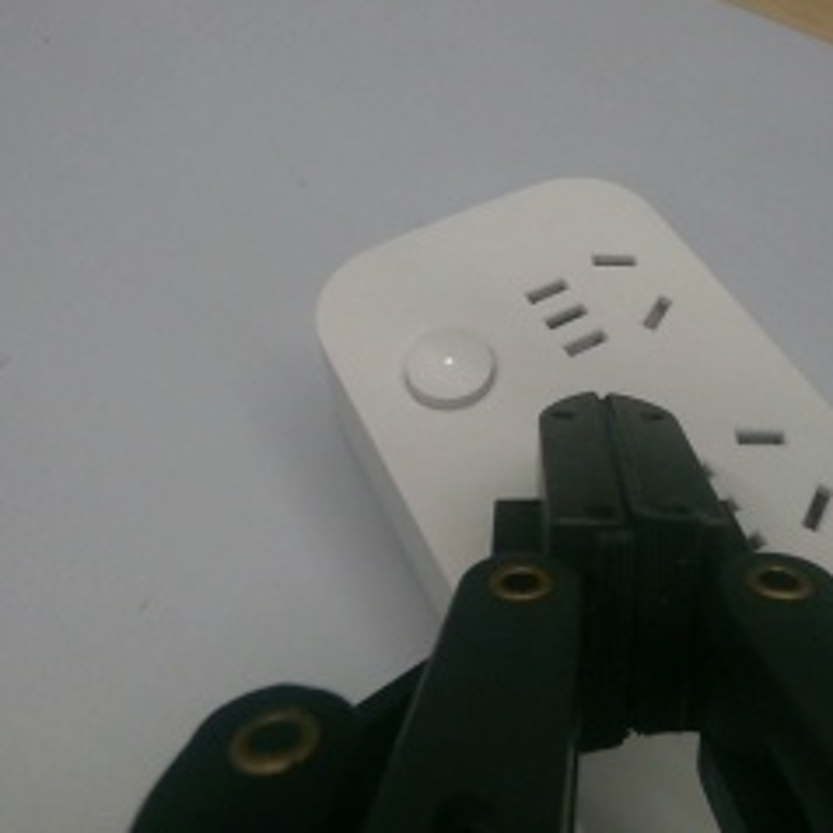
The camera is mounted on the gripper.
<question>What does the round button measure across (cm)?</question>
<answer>approx. 1.5 centimeters</answer>
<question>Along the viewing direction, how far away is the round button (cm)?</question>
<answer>approx. 12.5 centimeters</answer>
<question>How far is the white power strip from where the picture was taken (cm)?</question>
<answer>approx. 13.6 centimeters</answer>
